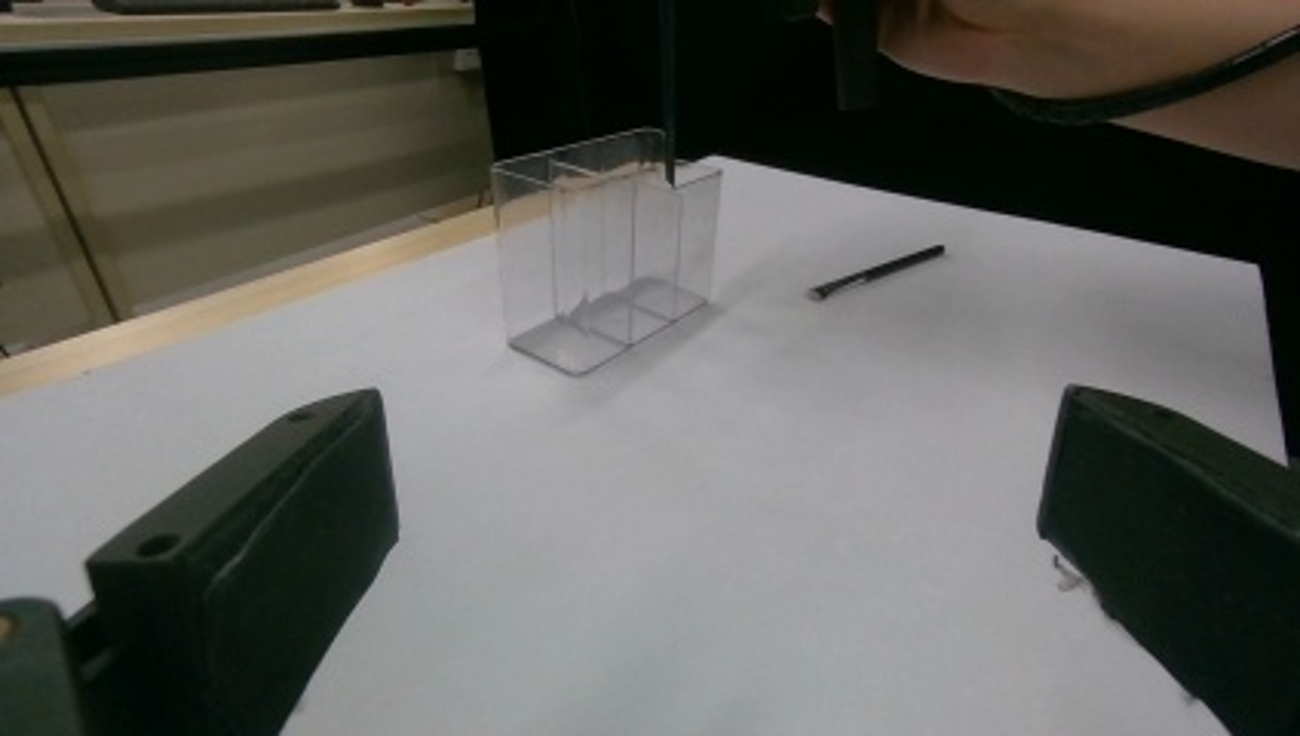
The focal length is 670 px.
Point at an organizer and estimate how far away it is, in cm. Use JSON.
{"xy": [608, 256], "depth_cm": 32.9}
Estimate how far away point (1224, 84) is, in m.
0.297
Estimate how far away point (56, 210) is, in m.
1.153
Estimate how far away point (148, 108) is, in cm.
121.8
